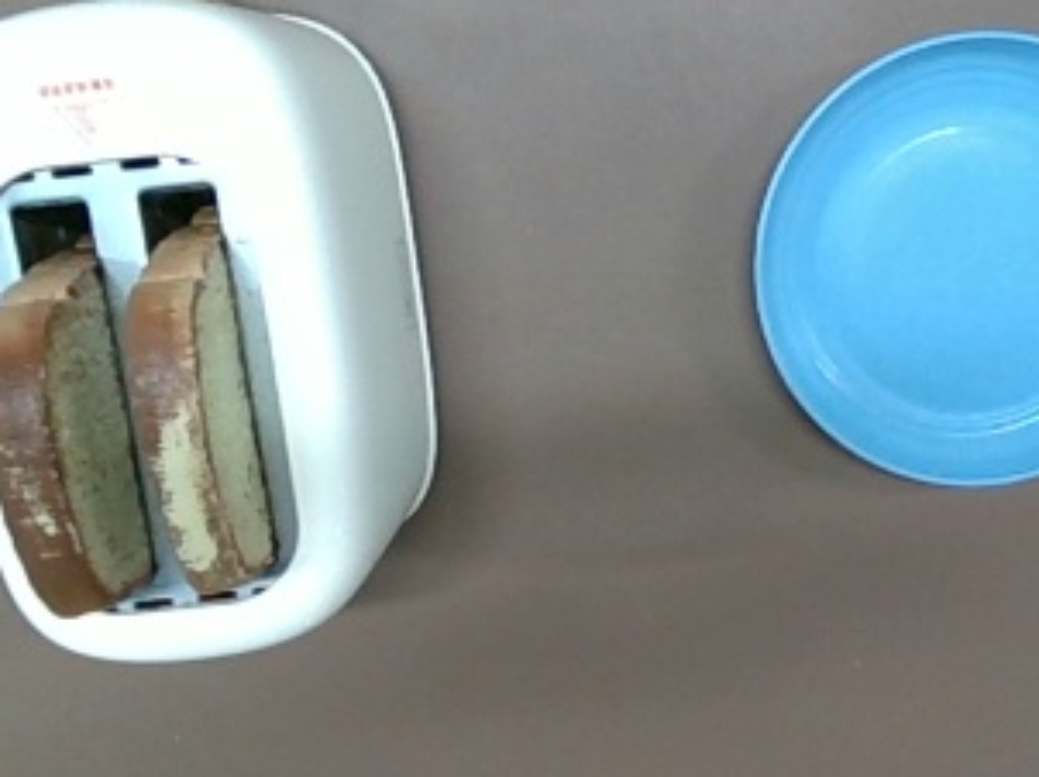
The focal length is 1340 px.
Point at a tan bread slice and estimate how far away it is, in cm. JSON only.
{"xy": [49, 386], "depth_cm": 38.2}
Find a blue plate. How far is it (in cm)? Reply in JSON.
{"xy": [985, 211], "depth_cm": 59.4}
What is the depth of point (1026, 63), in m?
0.573
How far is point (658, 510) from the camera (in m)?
0.618
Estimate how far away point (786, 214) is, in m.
0.581
